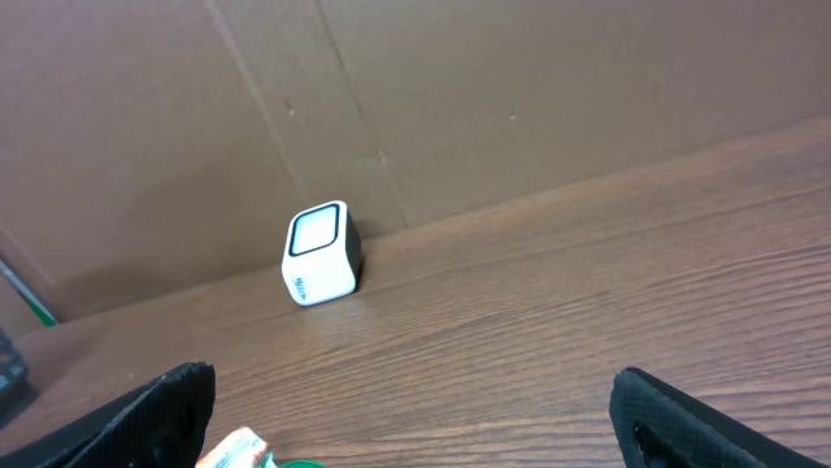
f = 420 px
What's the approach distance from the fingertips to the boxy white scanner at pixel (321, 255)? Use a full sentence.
For the fingertips to be even with the boxy white scanner at pixel (321, 255), the arm must advance 392 mm.
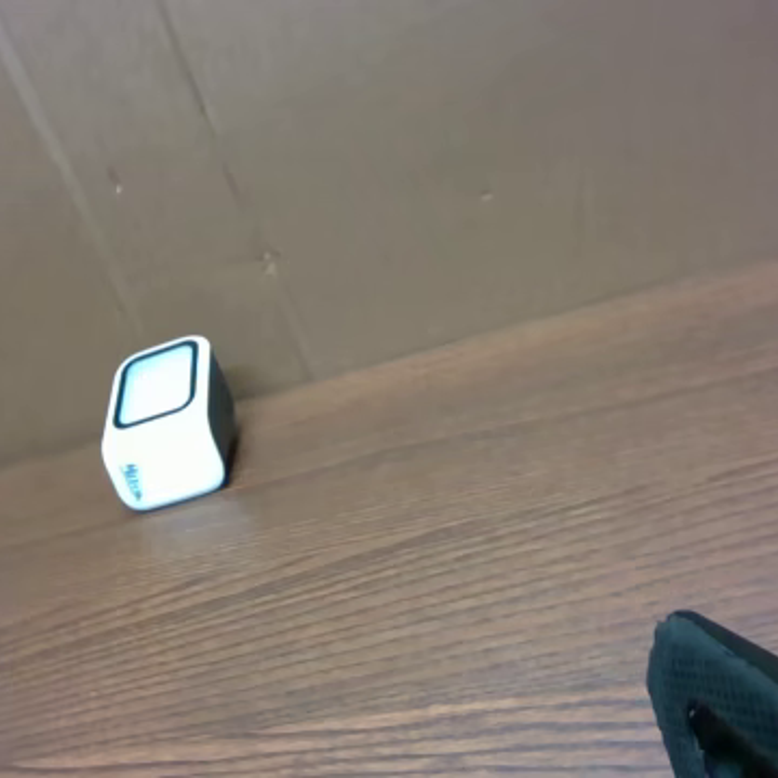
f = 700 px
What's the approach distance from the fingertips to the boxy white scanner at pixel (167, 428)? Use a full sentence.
For the fingertips to be even with the boxy white scanner at pixel (167, 428), the arm must advance 389 mm.
